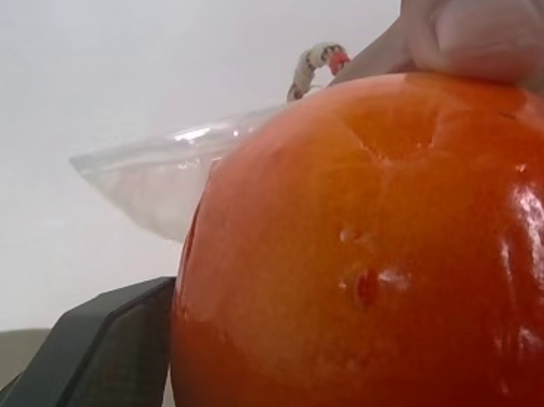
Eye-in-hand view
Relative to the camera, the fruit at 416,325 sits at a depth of 6.2 centimetres.
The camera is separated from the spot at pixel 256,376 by 6.9 centimetres.
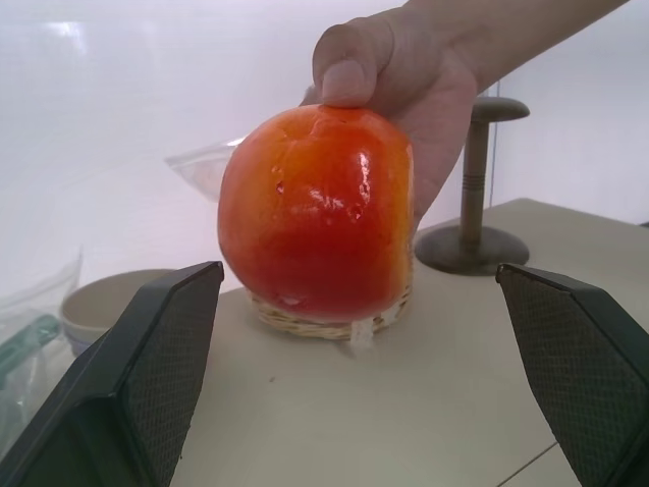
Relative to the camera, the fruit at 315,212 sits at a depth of 10.0 centimetres.
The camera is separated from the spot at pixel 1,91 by 43.9 centimetres.
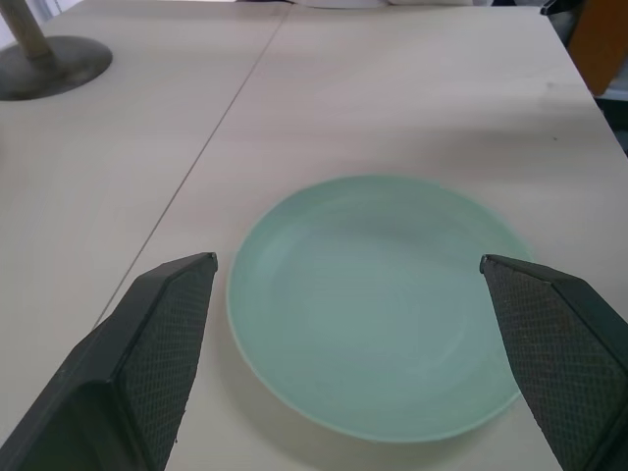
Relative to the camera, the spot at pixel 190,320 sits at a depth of 8.5 centimetres.
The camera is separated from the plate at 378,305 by 24.2 centimetres.
